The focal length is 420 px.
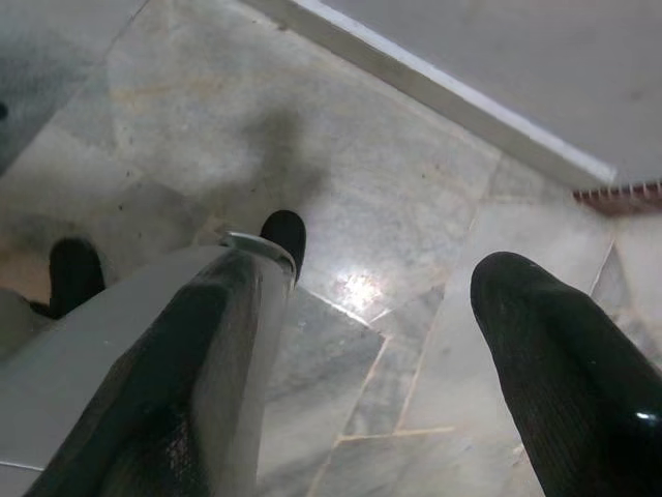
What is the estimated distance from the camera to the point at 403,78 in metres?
0.573

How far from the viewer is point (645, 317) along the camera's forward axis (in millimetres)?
646

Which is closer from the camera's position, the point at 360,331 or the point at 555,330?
the point at 555,330

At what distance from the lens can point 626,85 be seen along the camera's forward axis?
1.261 feet

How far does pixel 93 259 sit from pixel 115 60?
29.8cm

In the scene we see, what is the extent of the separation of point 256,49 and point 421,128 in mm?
273

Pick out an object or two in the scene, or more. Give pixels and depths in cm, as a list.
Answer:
- stone floor (352, 207): 63.1 cm

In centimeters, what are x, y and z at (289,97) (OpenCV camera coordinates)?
(-6.3, -22.0, 62.1)

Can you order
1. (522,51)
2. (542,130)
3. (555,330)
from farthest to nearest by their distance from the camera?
1. (542,130)
2. (522,51)
3. (555,330)

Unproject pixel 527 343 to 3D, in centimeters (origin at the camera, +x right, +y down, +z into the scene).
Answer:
(3.6, 1.8, 7.6)

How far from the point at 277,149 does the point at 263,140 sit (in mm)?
26

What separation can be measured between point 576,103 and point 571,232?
0.853 feet

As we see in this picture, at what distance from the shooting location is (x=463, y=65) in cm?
48.9

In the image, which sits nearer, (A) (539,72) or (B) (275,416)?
(A) (539,72)

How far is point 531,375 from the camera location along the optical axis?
0.246ft

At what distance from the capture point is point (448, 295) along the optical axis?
641 mm

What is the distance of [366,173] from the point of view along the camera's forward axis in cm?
62.8

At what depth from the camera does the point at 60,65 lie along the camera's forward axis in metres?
0.616
